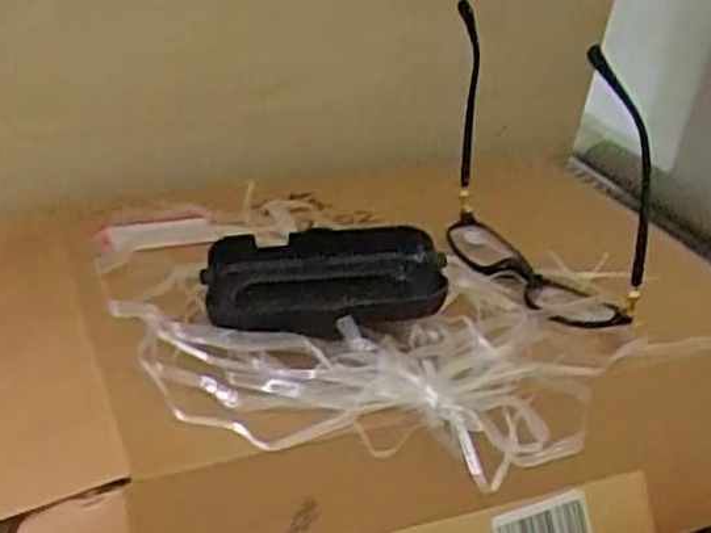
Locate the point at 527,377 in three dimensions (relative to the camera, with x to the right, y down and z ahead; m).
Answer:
(0.075, 0.048, 0.385)

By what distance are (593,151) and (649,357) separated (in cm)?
40.8

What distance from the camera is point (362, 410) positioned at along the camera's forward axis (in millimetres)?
362

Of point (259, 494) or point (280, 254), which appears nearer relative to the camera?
point (259, 494)

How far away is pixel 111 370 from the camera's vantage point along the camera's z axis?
383 millimetres

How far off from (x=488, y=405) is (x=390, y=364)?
46 millimetres

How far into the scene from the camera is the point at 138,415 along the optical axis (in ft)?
1.186

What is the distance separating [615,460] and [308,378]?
15.2 cm

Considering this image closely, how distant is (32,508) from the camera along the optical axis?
34.0 cm

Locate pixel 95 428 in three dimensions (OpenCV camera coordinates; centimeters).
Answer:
(-10.4, 6.5, 36.0)

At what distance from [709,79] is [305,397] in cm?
52.8

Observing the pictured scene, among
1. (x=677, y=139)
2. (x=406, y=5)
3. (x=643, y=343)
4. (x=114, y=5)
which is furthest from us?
(x=677, y=139)

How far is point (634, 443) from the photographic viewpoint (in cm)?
41.4

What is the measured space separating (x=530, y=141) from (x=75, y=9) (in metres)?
0.368

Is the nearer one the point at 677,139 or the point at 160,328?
the point at 160,328

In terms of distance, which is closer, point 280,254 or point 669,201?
point 280,254

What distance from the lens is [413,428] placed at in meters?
0.365

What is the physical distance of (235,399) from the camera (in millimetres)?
372

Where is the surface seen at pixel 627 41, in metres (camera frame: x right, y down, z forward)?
(0.232, -0.192, 0.753)

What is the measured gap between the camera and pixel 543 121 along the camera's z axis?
0.736 metres

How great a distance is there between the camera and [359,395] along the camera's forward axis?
0.364m

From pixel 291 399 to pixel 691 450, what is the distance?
0.201 meters

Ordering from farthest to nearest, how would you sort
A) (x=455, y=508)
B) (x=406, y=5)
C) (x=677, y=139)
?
(x=677, y=139) → (x=406, y=5) → (x=455, y=508)
